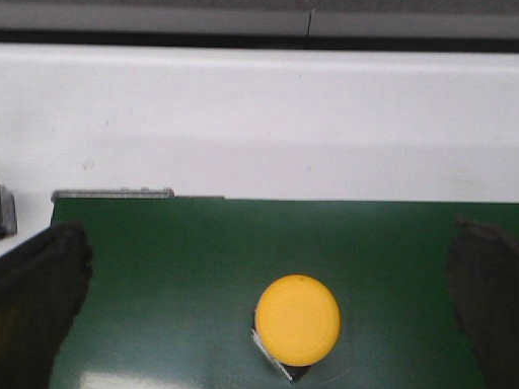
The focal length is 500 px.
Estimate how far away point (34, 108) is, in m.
0.42
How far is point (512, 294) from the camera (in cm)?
7.8
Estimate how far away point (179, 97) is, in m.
0.43
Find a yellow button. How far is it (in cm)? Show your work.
Pixel: (296, 313)
Edges: (298, 275), (298, 366)
Size in pixels = 366 − 275 = 91 px
Actual size ≈ 3.7 cm
Depth = focal length × actual size ÷ size in pixels = 500 × 3.7 ÷ 91 = 20.3 cm
